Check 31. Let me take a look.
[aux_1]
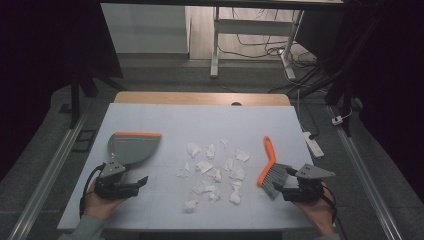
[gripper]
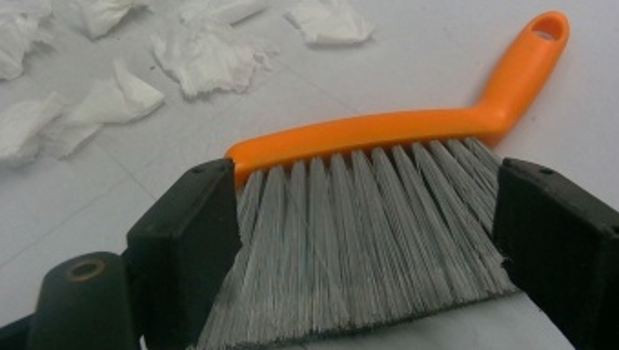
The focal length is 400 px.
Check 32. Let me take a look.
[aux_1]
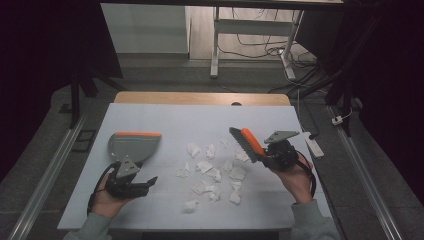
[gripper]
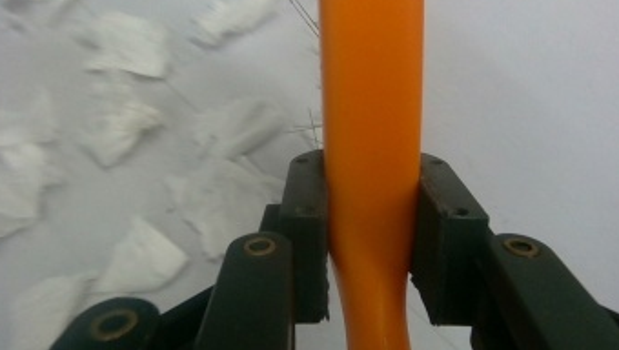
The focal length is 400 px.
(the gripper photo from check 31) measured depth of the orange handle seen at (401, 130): 15.6 cm
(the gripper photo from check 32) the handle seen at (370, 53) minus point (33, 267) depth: -11.2 cm
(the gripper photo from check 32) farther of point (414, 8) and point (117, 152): point (117, 152)
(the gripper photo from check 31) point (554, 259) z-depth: 7.4 cm
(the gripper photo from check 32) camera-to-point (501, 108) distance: 23.3 cm
